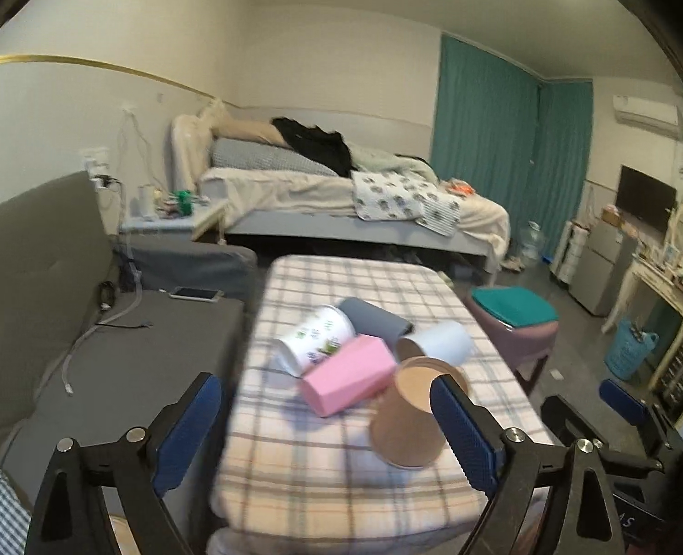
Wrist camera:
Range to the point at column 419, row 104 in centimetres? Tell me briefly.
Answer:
Roughly 262 centimetres from the viewpoint.
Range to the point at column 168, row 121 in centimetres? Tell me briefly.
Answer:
Roughly 117 centimetres from the viewpoint.
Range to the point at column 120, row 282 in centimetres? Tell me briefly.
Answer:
Roughly 76 centimetres from the viewpoint.
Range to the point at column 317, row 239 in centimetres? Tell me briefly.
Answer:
Roughly 183 centimetres from the viewpoint.
